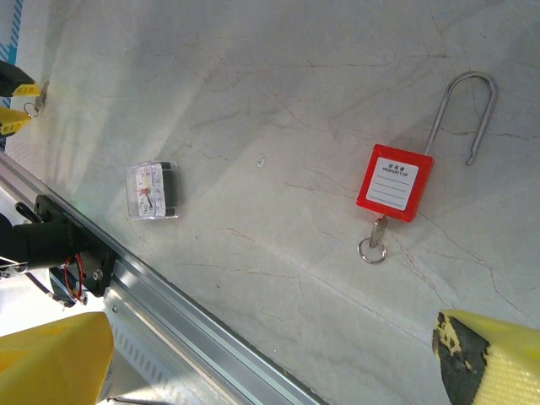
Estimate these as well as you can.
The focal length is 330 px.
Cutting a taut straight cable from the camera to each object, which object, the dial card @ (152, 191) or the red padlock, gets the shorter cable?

the red padlock

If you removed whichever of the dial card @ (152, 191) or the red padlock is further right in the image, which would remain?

the dial card

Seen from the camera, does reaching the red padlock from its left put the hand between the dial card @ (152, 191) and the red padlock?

yes

